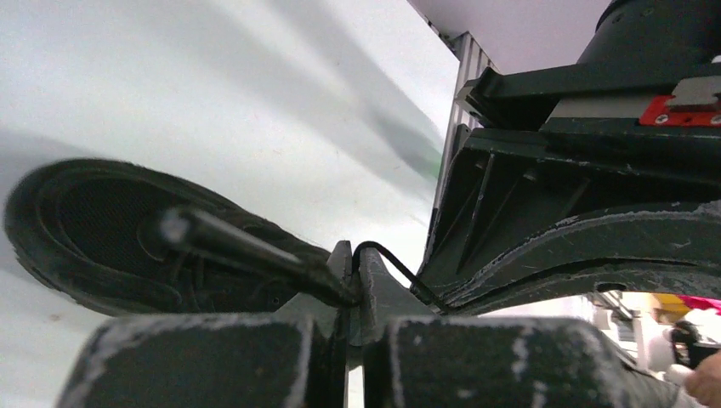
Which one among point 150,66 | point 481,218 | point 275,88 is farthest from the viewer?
point 275,88

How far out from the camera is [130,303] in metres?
0.218

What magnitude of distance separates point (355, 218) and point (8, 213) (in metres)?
0.285

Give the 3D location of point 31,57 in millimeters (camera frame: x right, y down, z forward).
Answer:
(-227, -101, 249)

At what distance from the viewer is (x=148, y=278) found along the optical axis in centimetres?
21.0

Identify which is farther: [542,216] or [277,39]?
[277,39]

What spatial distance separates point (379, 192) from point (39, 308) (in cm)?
32.3

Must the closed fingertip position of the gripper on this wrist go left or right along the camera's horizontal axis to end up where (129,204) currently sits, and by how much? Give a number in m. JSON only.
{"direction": "left", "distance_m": 0.134}

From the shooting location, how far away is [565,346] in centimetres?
3.3

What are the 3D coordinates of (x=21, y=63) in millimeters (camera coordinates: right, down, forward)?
(-230, -95, 244)

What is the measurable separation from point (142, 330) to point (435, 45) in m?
0.646

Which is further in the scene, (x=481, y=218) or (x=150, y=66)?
(x=150, y=66)

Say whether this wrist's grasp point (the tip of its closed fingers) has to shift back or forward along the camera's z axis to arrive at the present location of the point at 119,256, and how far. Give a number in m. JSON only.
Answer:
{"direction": "forward", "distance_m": 0.055}

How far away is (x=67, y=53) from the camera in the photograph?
26.2cm

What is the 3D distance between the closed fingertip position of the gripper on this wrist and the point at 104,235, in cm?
15.1

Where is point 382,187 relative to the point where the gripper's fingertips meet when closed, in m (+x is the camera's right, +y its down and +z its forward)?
(0.026, -0.039, 0.302)

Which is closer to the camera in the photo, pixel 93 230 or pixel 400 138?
pixel 93 230

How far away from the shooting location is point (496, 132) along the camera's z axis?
0.142 m

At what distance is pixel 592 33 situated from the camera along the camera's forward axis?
2.053ft

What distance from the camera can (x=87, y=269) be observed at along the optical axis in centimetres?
20.1

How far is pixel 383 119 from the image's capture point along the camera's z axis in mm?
478

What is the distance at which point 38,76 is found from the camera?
0.816 ft

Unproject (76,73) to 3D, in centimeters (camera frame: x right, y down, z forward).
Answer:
(-20.9, -9.5, 26.3)

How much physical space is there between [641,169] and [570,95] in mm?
31

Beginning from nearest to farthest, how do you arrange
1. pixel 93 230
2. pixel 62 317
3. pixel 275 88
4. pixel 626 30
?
pixel 626 30
pixel 93 230
pixel 62 317
pixel 275 88

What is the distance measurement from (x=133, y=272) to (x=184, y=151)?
12.8cm

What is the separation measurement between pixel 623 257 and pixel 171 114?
0.320 meters
